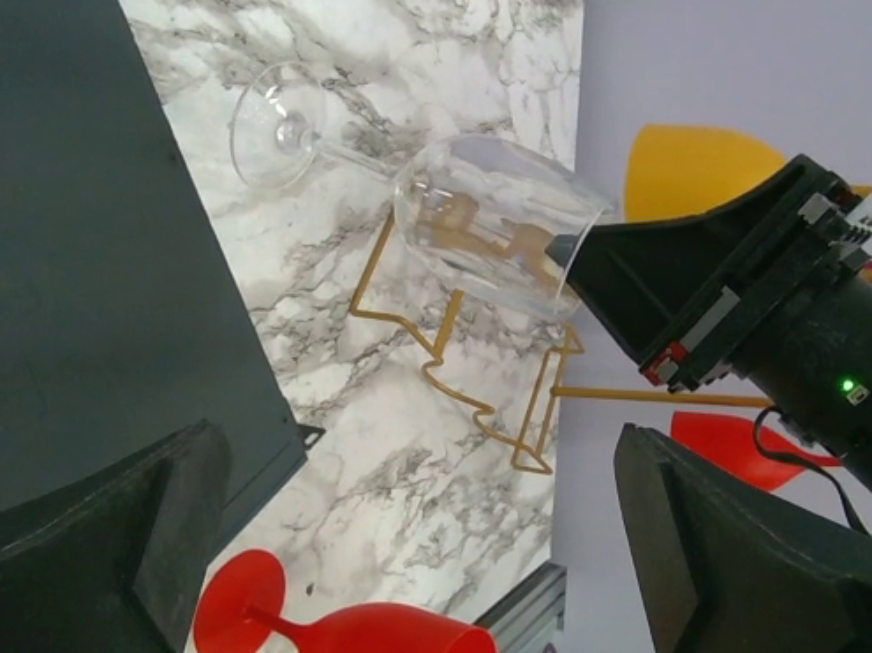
### Along the approach vector, what's the offset from the TCP to the stem near <326, 148>?
32.6 cm.

